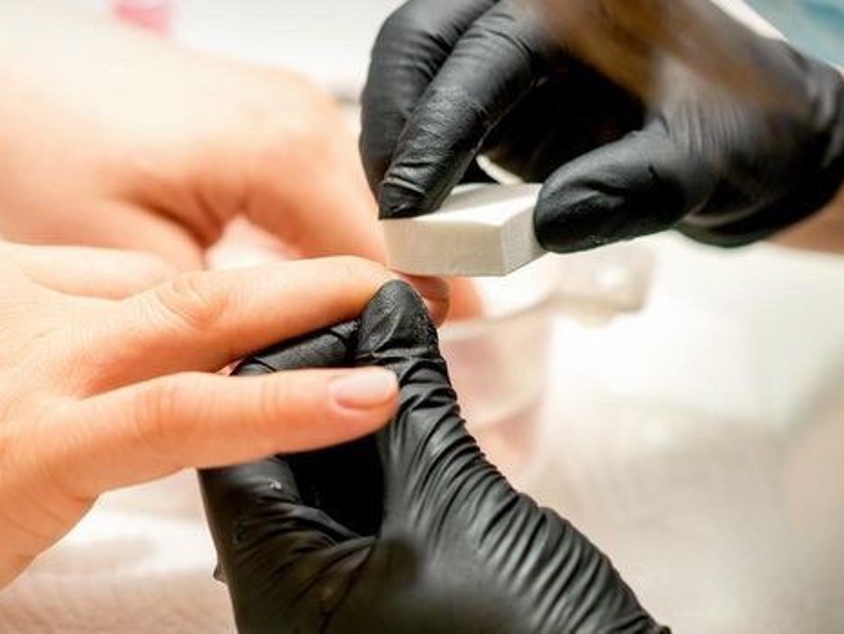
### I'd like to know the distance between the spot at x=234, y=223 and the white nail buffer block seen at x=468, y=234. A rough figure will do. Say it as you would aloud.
fifteen centimetres

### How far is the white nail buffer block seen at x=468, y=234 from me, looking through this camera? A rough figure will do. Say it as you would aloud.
thirty-nine centimetres

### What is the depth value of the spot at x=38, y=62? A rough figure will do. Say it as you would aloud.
fifty-five centimetres

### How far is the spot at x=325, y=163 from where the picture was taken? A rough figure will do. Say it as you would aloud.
fifty-one centimetres

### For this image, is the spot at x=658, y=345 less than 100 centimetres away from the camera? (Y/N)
Y

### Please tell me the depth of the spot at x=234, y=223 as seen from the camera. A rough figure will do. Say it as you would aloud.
fifty-two centimetres

